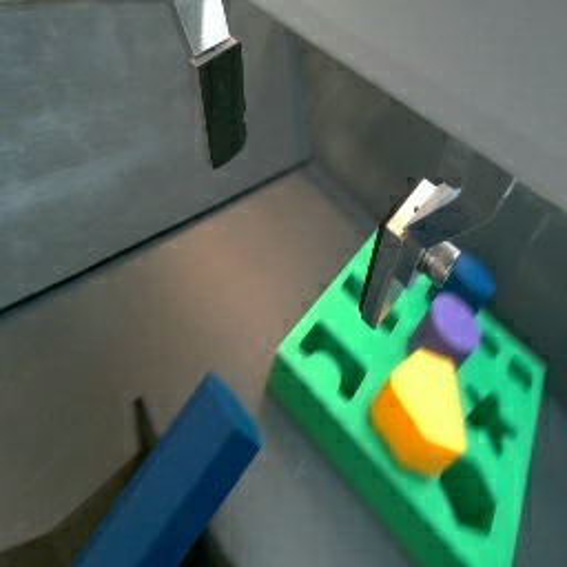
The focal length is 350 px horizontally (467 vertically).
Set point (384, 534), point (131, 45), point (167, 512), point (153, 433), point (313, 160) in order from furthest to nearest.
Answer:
point (313, 160)
point (131, 45)
point (384, 534)
point (153, 433)
point (167, 512)

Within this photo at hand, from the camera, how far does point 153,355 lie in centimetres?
34.8

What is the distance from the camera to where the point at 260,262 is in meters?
0.451

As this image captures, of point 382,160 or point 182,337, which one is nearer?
point 182,337

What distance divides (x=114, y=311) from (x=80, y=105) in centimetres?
17.4

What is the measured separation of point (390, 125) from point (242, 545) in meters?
0.454

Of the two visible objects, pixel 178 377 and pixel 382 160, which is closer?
pixel 178 377

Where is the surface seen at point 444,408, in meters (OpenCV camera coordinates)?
(0.133, 0.075, 0.273)

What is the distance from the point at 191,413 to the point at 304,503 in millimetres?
160

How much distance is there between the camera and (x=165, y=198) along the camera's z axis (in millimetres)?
431

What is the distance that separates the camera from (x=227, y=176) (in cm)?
49.0

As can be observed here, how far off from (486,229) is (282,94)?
1.119 feet

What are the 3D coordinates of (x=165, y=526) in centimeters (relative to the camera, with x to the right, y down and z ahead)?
(-6.2, 10.1, 19.0)

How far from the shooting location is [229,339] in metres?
0.379

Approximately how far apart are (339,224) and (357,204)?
0.058m

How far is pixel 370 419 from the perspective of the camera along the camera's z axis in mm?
309

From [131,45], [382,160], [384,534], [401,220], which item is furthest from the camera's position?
[382,160]

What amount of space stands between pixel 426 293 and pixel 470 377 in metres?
0.089

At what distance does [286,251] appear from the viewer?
0.472m

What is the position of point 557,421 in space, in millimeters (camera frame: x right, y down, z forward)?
(353, 131, 432)

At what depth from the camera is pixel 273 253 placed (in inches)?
18.29

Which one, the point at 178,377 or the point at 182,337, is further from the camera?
the point at 182,337

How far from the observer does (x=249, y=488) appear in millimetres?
305
